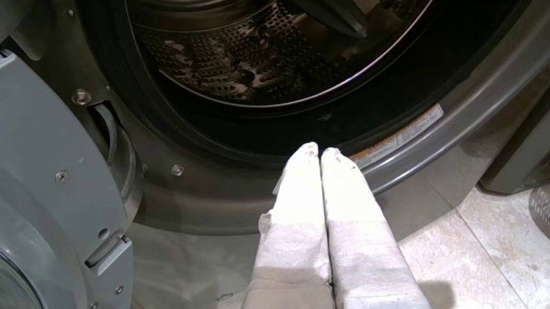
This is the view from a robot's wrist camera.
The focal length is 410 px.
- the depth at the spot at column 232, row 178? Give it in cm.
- 44.0 centimetres
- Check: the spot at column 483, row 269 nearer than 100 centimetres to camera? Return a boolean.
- True
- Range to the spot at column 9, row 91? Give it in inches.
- 7.2 inches
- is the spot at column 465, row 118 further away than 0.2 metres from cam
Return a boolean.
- True
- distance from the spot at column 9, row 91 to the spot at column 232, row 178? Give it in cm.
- 27.2 centimetres
